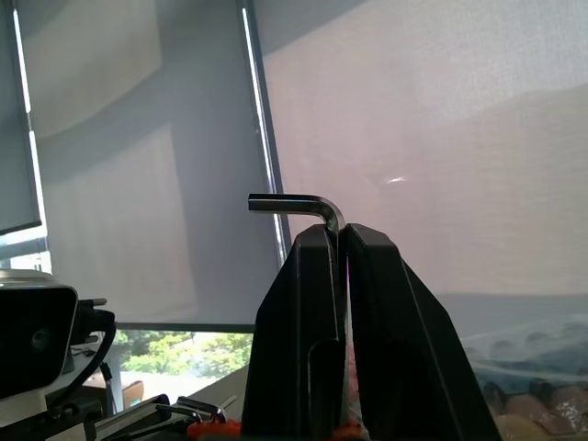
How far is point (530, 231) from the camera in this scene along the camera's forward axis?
60.4cm

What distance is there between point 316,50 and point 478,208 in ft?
1.45

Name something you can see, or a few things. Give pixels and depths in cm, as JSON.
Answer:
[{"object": "loose hex key", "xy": [294, 200], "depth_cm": 11.0}]

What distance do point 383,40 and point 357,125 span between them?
159mm

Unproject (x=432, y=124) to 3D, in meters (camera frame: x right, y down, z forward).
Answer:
(0.258, -0.176, 0.662)

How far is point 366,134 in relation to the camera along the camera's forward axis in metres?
0.72

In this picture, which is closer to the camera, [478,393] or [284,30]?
[478,393]

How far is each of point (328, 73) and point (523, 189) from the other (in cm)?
41.7

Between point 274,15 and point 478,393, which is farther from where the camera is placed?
point 274,15

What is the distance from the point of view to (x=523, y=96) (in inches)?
23.16

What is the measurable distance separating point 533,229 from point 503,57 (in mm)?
286

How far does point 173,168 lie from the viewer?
0.95 metres

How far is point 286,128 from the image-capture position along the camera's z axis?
0.80 meters

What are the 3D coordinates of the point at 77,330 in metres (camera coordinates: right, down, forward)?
(-0.097, 0.050, 0.165)

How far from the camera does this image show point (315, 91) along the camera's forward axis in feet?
2.47

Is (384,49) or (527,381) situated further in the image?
(384,49)

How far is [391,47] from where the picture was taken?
66.8cm

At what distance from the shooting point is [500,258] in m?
0.62
